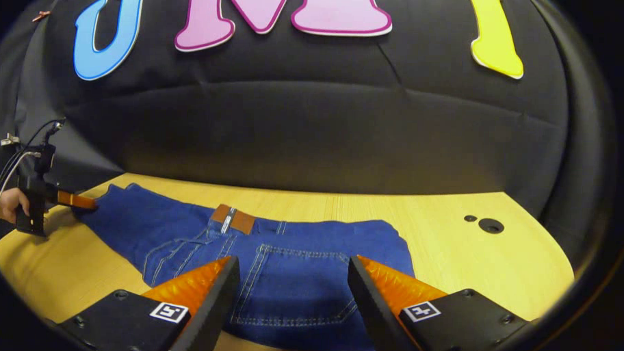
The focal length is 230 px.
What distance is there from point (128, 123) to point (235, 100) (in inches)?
12.71

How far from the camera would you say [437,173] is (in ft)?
1.29

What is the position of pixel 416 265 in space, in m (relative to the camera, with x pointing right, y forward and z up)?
(0.144, 0.252, -0.139)

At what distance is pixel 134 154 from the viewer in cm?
45.3

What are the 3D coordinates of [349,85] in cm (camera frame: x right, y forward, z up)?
(6.4, 32.0, 16.2)

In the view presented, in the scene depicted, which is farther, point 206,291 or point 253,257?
point 253,257

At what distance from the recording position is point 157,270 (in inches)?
7.81

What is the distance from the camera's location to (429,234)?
0.31m

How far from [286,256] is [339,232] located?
89 mm

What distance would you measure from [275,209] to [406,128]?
290mm

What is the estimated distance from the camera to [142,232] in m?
0.27

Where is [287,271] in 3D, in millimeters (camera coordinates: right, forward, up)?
(-24, 223, -122)

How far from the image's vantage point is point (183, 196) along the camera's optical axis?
42.1 centimetres

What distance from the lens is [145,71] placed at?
0.32 m

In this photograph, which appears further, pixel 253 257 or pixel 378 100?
pixel 378 100

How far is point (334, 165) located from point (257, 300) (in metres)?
0.30

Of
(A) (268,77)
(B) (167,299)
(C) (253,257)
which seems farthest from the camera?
(A) (268,77)

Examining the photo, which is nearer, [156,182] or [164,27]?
[164,27]

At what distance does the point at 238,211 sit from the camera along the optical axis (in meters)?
0.33

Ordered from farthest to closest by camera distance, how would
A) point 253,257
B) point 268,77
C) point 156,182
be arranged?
point 156,182 → point 268,77 → point 253,257

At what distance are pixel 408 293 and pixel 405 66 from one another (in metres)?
0.35

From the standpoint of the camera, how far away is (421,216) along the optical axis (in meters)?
0.36
